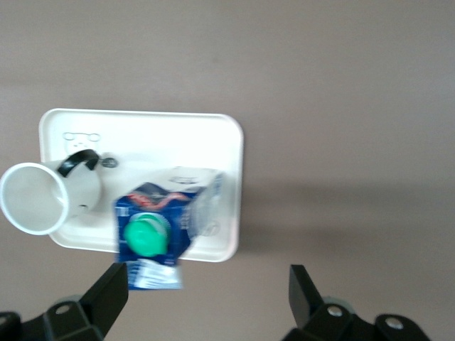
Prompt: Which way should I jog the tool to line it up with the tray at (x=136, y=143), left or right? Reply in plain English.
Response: left

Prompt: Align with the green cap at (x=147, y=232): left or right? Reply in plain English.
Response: I'd say left.

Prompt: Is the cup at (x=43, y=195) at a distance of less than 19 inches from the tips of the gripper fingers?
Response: yes

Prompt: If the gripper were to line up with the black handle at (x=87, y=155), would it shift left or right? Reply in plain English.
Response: Easy: left.

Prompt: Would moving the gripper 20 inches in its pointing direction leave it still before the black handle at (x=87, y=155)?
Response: no

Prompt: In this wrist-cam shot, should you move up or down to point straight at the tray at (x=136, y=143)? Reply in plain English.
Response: That's a move up.

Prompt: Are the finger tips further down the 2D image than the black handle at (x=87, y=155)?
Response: Yes.

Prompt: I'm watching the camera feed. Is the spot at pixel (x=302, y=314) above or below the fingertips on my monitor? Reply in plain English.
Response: In the picture, the spot at pixel (x=302, y=314) is below the fingertips.

